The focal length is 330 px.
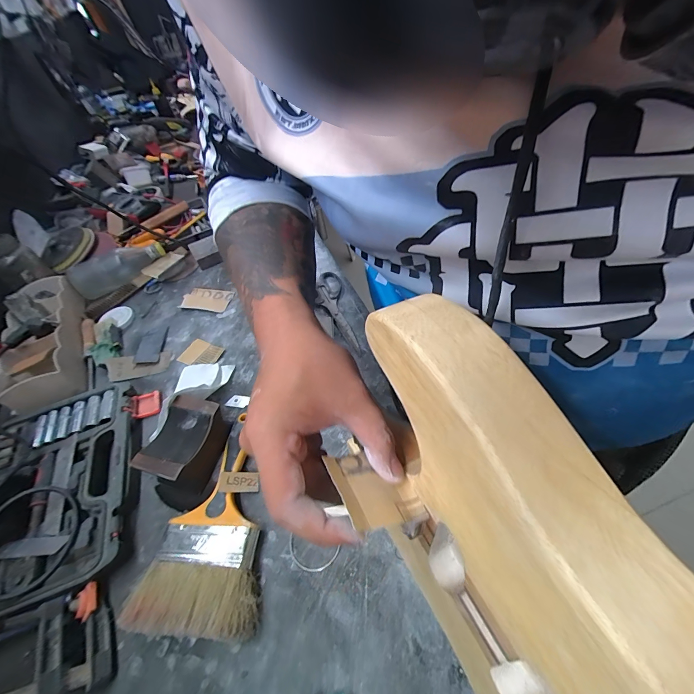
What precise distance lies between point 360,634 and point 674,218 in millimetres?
369

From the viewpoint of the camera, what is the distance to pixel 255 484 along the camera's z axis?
0.391 m

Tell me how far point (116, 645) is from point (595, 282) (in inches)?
18.95

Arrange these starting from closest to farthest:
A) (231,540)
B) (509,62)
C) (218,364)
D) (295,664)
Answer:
(509,62), (295,664), (231,540), (218,364)

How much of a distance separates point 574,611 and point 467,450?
0.171ft

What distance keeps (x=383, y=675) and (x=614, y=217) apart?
1.202ft

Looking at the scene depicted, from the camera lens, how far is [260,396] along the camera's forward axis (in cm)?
19.2

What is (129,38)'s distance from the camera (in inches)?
61.90

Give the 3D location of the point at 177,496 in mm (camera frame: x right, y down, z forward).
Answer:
(-201, 178, 393)

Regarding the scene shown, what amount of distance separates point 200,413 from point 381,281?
26.7 cm

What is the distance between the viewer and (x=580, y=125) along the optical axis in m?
0.115

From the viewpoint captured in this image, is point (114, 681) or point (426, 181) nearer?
point (426, 181)

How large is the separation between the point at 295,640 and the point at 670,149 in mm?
410

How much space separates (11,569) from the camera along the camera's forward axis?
1.124 feet

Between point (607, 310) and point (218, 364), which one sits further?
point (218, 364)

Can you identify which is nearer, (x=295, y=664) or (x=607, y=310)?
(x=607, y=310)

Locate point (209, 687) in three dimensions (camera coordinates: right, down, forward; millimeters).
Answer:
(-119, 293, 285)

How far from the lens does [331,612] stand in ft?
1.011

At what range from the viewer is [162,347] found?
0.545 metres

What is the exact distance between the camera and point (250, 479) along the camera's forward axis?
0.391m

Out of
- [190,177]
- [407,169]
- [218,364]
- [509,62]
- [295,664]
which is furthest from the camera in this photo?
[190,177]

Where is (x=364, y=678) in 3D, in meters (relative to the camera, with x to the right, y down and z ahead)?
(0.015, 0.279, 0.277)

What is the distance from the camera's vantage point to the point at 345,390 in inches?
8.00
